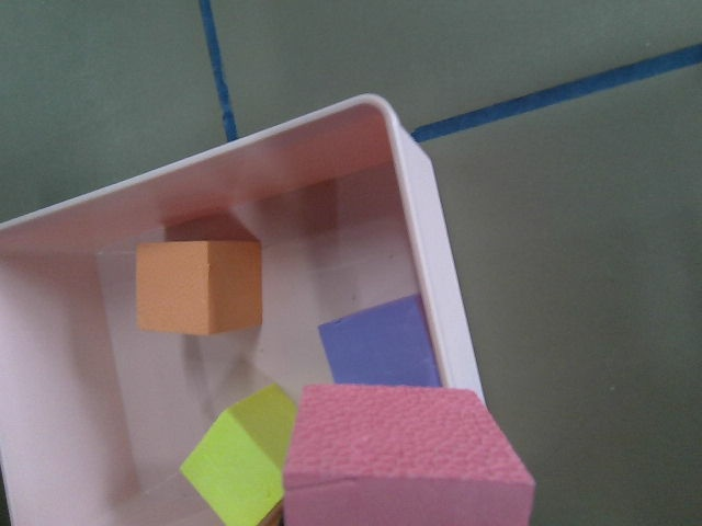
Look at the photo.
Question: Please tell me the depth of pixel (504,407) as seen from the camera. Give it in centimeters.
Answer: 31.6 cm

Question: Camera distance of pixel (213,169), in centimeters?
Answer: 28.7 cm

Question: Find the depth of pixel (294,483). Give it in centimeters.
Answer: 10.6 cm

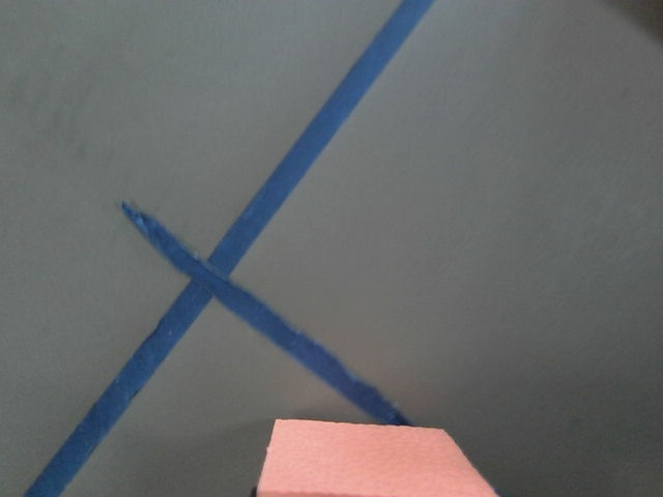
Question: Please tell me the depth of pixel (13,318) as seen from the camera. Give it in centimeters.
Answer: 16.9 cm

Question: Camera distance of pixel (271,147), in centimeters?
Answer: 18.2 cm

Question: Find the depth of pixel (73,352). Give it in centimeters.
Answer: 17.0 cm

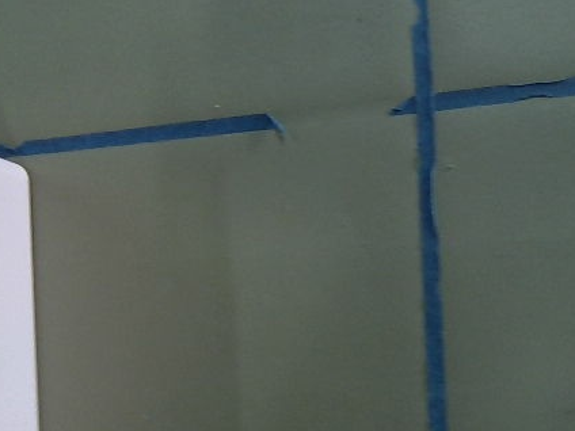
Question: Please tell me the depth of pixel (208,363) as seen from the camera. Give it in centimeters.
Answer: 37.5 cm

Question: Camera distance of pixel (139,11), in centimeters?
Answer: 39.7 cm

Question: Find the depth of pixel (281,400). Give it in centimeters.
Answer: 36.3 cm

